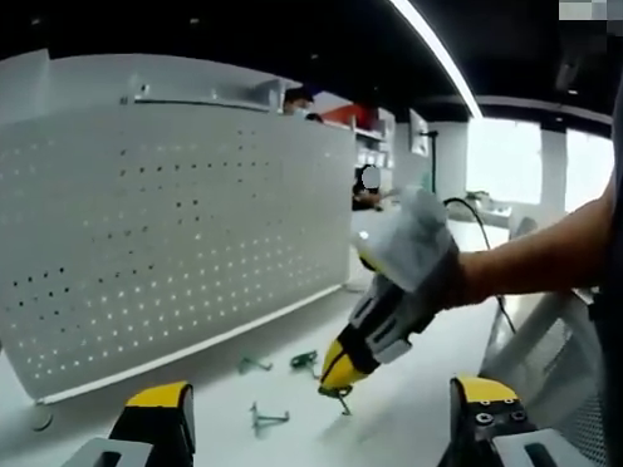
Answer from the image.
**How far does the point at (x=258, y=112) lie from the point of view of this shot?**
40.3 centimetres

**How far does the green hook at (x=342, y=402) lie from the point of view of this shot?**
25.6 centimetres

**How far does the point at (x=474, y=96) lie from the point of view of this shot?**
367.1 centimetres

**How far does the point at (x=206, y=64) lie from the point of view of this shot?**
245.5 centimetres

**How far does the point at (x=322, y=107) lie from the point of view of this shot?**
392.6 centimetres

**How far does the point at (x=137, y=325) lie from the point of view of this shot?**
29.9 centimetres

